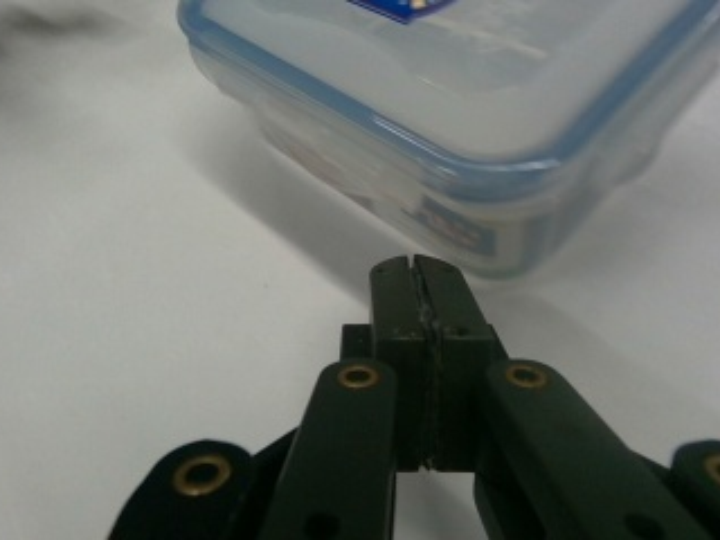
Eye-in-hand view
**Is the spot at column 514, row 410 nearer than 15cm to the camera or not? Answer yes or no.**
yes

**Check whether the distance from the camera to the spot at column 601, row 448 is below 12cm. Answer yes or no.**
yes

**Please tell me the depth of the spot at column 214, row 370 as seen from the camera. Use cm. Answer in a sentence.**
Along the camera's viewing axis, the spot at column 214, row 370 is 13.5cm out.

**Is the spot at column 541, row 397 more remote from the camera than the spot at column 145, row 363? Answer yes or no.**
no

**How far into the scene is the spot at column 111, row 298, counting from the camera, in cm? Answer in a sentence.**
The spot at column 111, row 298 sits 15.6cm from the camera.

